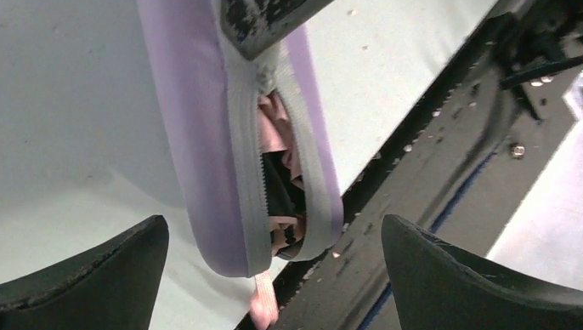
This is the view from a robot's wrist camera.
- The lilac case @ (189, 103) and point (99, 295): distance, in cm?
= 6.0
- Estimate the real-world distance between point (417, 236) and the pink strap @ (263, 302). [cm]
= 12.0
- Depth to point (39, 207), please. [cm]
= 15.7
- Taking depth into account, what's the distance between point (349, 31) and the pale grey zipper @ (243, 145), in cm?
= 13.6
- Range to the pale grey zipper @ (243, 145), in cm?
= 11.1
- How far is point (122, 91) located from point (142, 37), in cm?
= 2.6
